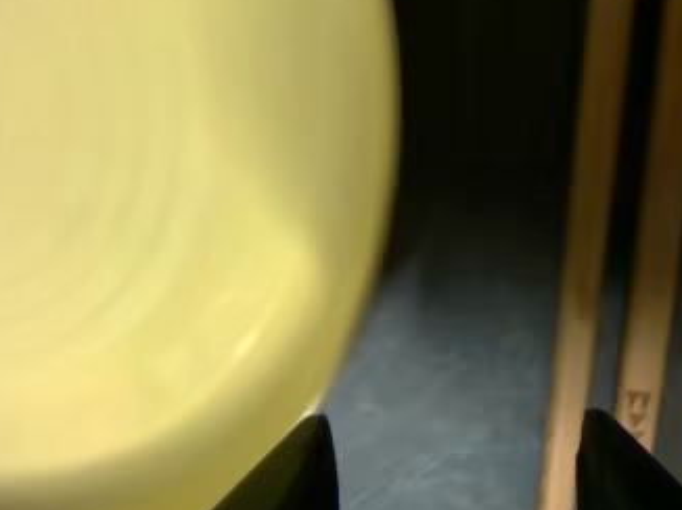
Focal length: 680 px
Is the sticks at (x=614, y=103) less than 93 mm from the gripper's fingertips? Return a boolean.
true

